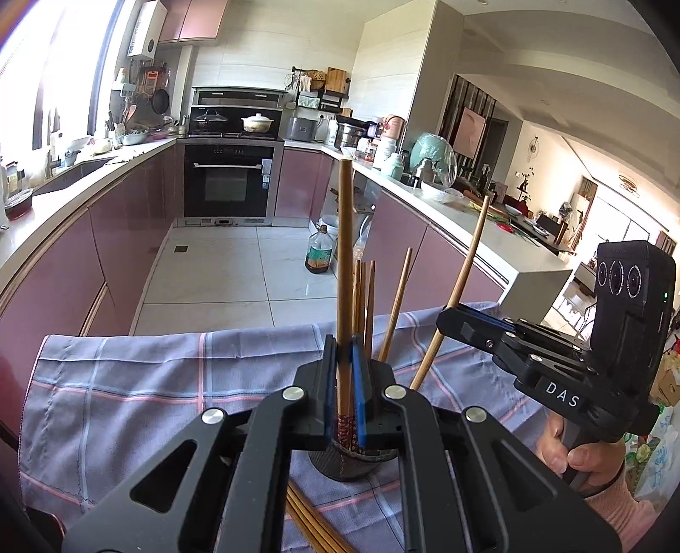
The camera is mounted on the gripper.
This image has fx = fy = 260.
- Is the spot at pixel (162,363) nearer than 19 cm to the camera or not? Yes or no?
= no
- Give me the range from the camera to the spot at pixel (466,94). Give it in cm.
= 269.2
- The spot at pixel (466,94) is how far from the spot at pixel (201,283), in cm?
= 385.4
